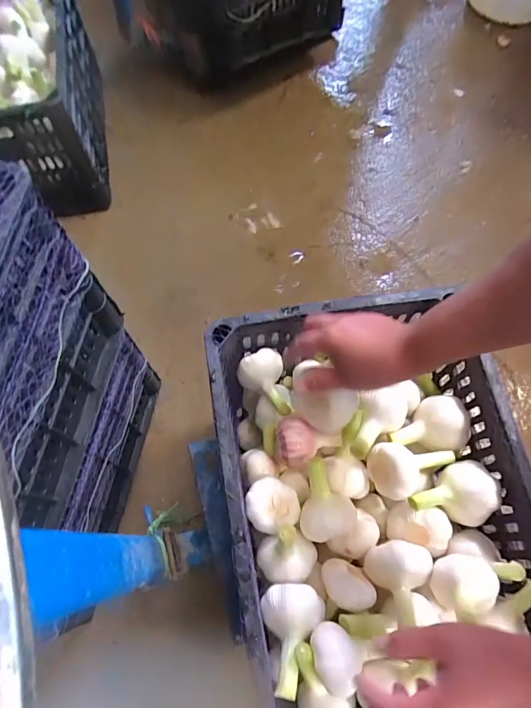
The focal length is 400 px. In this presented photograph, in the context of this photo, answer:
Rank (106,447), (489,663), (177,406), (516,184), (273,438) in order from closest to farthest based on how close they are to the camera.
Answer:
(489,663), (273,438), (106,447), (177,406), (516,184)

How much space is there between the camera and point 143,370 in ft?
2.18

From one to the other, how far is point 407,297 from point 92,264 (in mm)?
662

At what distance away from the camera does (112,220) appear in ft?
3.05

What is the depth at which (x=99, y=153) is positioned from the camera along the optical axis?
3.318 feet

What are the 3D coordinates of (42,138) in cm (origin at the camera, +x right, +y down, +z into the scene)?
(-42.1, -38.8, 82.1)

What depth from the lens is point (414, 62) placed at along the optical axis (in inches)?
47.29

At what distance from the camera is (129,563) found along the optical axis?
380 mm

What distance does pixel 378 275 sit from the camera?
91.6cm

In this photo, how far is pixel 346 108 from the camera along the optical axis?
1.14 m

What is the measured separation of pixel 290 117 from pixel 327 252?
37.0cm

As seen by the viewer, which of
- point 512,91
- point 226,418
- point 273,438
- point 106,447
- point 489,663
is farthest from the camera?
point 512,91

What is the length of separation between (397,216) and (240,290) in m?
0.39

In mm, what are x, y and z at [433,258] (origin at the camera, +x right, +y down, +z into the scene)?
(357, -188, 939)

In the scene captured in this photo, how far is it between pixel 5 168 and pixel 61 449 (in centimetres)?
27.5

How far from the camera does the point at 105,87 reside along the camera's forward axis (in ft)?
3.95

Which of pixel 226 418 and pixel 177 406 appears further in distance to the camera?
pixel 177 406

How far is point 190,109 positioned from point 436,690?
1.41 metres

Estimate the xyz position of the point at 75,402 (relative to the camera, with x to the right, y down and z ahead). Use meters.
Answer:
(-0.231, 0.063, 0.475)

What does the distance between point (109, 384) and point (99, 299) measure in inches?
4.73

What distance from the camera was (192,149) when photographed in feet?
3.78

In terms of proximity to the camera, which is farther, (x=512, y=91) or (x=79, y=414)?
(x=512, y=91)

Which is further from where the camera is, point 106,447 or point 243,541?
point 106,447
